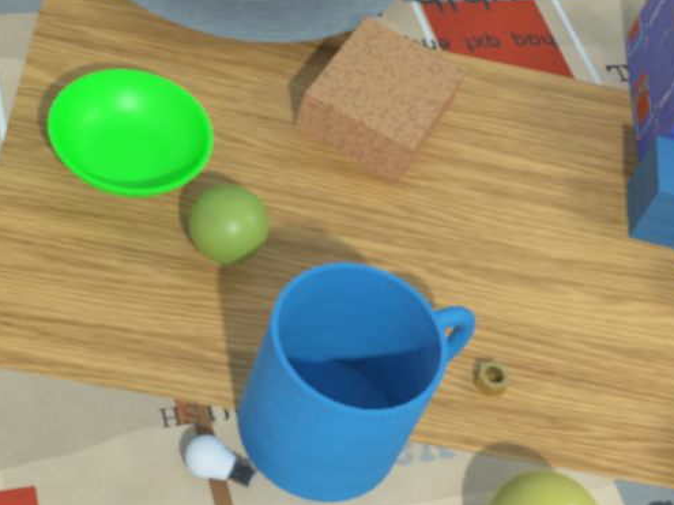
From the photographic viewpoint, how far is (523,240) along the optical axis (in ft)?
2.658

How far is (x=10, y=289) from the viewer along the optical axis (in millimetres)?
703

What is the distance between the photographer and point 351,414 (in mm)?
610

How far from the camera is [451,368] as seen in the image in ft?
2.433

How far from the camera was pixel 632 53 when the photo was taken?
92.2 cm

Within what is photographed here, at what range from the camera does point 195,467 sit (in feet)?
2.147

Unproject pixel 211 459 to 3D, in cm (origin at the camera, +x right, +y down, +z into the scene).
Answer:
(-5.9, 9.8, 65.3)

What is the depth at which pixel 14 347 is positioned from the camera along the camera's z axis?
683 mm

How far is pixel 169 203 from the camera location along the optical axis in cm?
76.3

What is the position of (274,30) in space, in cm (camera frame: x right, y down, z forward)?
(-3.9, -13.7, 84.6)

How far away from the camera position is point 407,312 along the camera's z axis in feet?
2.192
